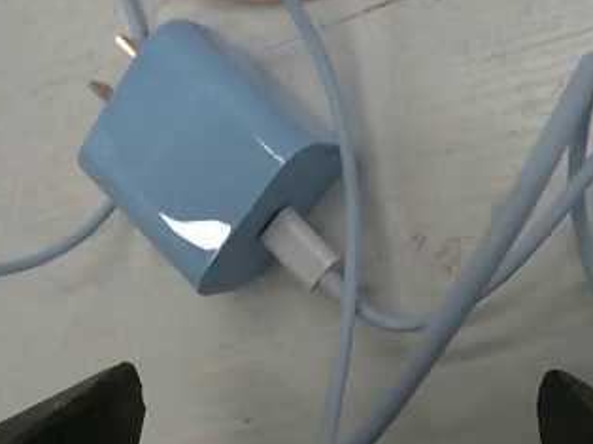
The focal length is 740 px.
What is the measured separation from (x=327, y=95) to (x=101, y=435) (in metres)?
0.08

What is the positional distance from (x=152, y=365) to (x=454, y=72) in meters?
0.11

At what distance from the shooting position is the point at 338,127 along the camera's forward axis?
0.525ft

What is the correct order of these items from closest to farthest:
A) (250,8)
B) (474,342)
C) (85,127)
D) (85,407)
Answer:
(85,407) → (474,342) → (250,8) → (85,127)

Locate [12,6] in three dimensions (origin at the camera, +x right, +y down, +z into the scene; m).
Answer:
(-0.075, -0.057, 0.213)

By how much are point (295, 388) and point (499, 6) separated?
9.6 centimetres

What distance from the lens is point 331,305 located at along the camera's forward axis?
170 millimetres

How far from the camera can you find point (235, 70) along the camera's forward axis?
0.518ft

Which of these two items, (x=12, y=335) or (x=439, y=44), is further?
(x=12, y=335)

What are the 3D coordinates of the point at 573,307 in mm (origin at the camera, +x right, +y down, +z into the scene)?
(56, 17, 145)

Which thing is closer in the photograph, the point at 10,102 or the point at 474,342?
the point at 474,342

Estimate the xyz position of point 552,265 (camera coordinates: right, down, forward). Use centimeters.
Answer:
(5.2, 0.9, 14.7)

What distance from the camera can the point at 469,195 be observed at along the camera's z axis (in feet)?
0.51

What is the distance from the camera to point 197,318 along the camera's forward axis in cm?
18.8

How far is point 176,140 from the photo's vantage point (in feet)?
0.52

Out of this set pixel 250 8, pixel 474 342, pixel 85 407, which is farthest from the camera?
pixel 250 8

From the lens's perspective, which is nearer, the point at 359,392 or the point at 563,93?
the point at 563,93

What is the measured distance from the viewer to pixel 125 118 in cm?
16.2

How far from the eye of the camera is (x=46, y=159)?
0.21 m

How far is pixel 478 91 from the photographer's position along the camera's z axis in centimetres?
15.4

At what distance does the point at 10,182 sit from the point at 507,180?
5.43 inches

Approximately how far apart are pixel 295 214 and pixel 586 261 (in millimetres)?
61

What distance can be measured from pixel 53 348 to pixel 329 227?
9.1 centimetres
